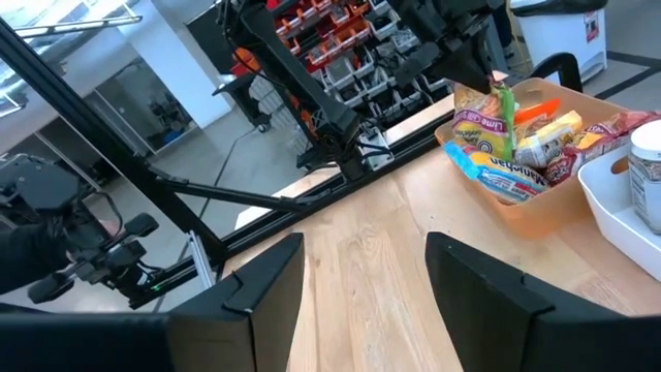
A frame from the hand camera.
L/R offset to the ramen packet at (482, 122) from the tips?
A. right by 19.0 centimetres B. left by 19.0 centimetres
A. right by 19.0 centimetres
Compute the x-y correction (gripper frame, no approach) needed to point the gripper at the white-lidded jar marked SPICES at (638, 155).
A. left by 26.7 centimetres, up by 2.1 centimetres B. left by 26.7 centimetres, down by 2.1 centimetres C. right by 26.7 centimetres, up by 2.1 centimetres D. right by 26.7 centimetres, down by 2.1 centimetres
D. right by 26.7 centimetres, down by 2.1 centimetres
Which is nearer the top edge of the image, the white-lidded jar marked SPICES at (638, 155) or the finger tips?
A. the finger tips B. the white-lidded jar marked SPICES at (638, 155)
B. the white-lidded jar marked SPICES at (638, 155)
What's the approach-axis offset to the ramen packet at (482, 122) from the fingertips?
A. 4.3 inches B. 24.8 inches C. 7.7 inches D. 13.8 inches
D. 13.8 inches
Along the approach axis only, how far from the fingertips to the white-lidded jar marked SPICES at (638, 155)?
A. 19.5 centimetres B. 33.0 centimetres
A. 19.5 centimetres
